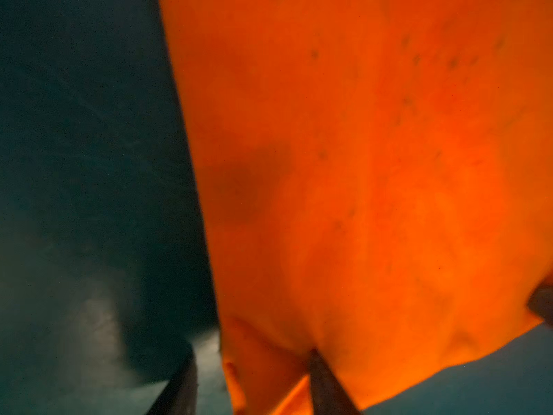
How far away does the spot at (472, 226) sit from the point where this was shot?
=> About 11.1 centimetres.
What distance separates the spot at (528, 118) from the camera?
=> About 10.5 centimetres.
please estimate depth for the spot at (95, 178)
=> About 6.5 centimetres.
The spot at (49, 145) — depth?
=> About 5.9 centimetres.
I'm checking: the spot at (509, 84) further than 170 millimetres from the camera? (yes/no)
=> No.
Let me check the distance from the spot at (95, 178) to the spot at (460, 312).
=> About 17.0 centimetres.
